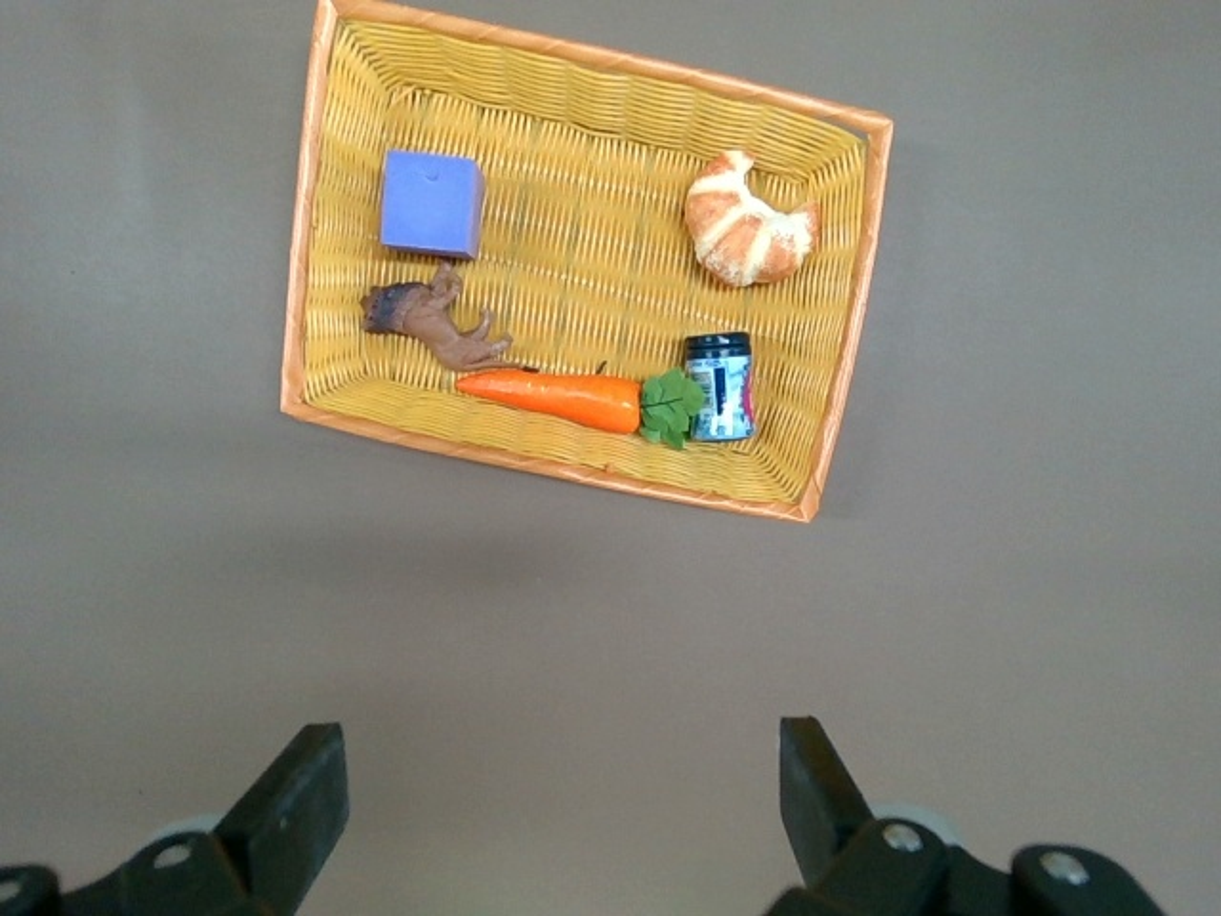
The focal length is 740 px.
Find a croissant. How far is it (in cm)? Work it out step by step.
Position in the image: (748, 243)
Opposite edges: (691, 185), (799, 264)
Size in the image = √((799 − 691)² + (264 − 185)²) = 134 px
Physical size ≈ 9.6 cm
Depth = focal length × physical size ÷ size in the image = 740 × 9.6 ÷ 134 = 53.0 cm
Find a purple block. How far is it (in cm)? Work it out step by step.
Position in the image: (434, 191)
Opposite edges: (428, 253), (437, 156)
Size in the image = √((437 − 428)² + (253 − 156)²) = 97 px
Physical size ≈ 6.5 cm
Depth = focal length × physical size ÷ size in the image = 740 × 6.5 ÷ 97 = 49.6 cm
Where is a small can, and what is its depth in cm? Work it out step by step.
Position in the image: (718, 357)
Opposite edges: (717, 335), (722, 442)
Size in the image = √((722 − 717)² + (442 − 335)²) = 107 px
Physical size ≈ 7.8 cm
Depth = focal length × physical size ÷ size in the image = 740 × 7.8 ÷ 107 = 53.9 cm
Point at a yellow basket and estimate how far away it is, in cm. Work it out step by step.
Position in the image: (592, 142)
Opposite edges: (296, 203), (860, 322)
Size in the image = √((860 − 296)² + (322 − 203)²) = 576 px
Physical size ≈ 39.5 cm
Depth = focal length × physical size ÷ size in the image = 740 × 39.5 ÷ 576 = 50.7 cm
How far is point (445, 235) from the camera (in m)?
0.508
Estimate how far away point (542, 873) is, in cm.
64.2
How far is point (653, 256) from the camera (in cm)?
57.0
